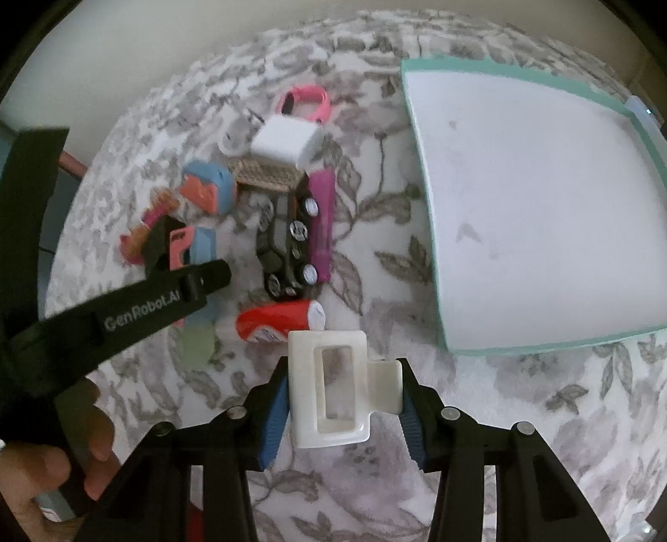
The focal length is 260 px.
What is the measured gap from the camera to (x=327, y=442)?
88 mm

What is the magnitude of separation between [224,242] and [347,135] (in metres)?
0.131

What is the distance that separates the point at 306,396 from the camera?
9.3 cm

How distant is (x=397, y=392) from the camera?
3.56 inches

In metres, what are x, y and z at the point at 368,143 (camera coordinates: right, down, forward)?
(0.026, -0.100, 0.186)

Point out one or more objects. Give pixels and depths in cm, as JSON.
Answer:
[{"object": "white clip", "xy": [336, 389], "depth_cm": 14.2}]

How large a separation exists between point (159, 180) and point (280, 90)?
0.596ft

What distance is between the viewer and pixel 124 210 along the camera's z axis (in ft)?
0.916

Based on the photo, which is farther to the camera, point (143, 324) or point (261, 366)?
point (261, 366)

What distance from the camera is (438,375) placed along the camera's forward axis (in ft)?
0.422

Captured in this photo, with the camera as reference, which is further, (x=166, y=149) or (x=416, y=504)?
(x=166, y=149)

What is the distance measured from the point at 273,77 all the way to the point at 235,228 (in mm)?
219

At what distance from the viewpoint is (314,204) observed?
16.1 centimetres

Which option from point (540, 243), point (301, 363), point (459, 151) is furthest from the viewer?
point (459, 151)

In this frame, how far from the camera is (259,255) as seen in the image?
6.03 inches

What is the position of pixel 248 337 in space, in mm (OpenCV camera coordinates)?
(-52, 39, 149)

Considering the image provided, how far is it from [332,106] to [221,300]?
7.69 inches

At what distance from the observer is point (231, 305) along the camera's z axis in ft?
0.587
